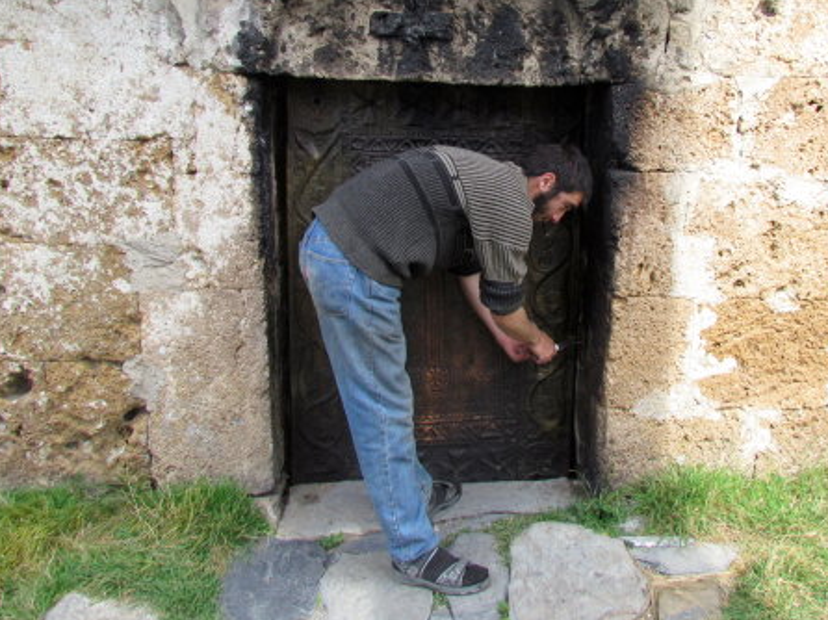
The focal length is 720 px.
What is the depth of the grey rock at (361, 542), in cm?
267.6
